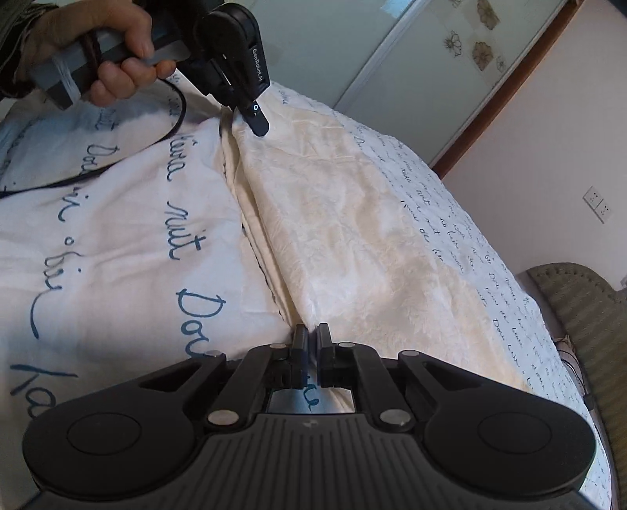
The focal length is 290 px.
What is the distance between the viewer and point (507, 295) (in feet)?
1.51

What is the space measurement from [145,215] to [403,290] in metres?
0.18

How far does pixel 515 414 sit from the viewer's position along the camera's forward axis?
0.158 feet

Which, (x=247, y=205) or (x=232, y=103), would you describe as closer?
(x=247, y=205)

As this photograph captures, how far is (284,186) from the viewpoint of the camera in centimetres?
22.9

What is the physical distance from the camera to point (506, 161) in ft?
4.10

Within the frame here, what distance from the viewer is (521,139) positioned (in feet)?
3.83

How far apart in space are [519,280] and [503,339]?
117.7 cm

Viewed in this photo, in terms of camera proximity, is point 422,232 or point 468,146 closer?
point 422,232

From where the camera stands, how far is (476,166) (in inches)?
54.53

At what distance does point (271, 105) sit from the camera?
1.197ft

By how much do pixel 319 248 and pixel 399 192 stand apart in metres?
0.29

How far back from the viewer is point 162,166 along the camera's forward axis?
0.542 ft

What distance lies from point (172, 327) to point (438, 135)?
1.59 metres

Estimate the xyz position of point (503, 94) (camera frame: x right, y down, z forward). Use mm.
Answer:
(1071, -937, 1165)

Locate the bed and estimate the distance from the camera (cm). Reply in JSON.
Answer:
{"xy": [98, 235], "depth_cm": 11.4}

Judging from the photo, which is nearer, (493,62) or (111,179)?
(111,179)

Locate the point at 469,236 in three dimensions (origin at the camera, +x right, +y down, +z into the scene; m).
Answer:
(0.331, -0.056, 0.546)
